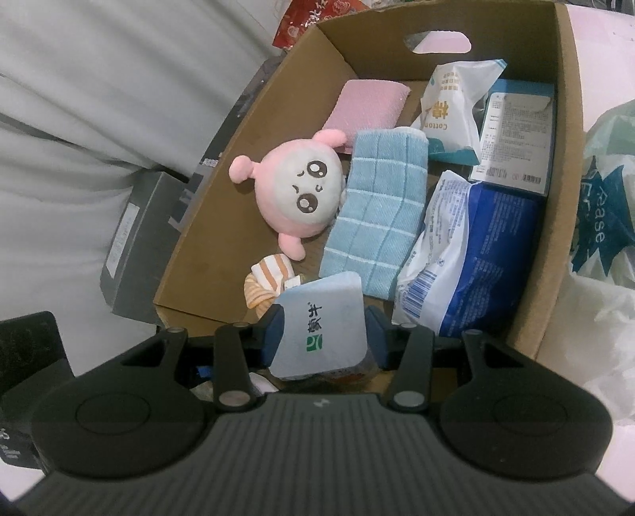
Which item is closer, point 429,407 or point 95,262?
point 429,407

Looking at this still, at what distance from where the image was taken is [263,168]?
0.895 ft

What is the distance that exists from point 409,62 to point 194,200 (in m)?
0.54

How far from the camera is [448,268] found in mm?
183

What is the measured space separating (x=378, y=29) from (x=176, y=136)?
1.05 m

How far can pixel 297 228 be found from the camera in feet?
0.93

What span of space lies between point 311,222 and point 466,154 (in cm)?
15.1

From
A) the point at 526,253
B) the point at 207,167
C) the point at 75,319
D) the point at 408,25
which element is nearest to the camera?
the point at 526,253

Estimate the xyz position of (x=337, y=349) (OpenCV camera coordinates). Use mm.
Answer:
(8, 51, 138)

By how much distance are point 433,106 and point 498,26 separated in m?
0.11

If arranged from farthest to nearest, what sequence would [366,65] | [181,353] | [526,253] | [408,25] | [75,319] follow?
[75,319] → [366,65] → [408,25] → [526,253] → [181,353]

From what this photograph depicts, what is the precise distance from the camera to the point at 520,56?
0.19 metres

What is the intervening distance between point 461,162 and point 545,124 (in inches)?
3.70

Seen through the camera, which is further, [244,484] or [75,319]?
[75,319]

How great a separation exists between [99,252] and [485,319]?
1.46 meters

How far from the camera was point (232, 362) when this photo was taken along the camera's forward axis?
72 millimetres

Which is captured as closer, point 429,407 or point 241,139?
point 429,407

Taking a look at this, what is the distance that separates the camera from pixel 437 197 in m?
0.21

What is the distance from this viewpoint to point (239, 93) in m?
1.19

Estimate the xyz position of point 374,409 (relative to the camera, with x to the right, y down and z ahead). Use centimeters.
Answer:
(1.1, 3.5, 5.5)

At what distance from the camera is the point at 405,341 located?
0.09m

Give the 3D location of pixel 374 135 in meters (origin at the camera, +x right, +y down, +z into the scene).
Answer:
(0.048, -0.099, 0.254)

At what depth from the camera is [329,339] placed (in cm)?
14.1
